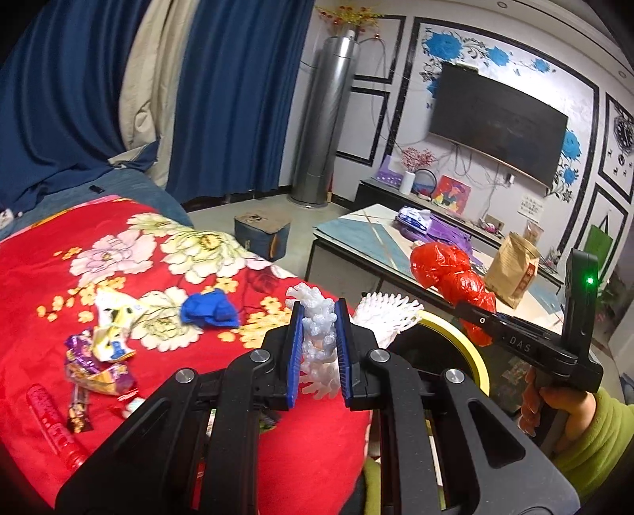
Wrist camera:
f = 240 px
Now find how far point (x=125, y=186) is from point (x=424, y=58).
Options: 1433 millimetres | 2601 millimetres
2601 millimetres
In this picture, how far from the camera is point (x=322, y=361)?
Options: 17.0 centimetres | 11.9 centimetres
11.9 centimetres
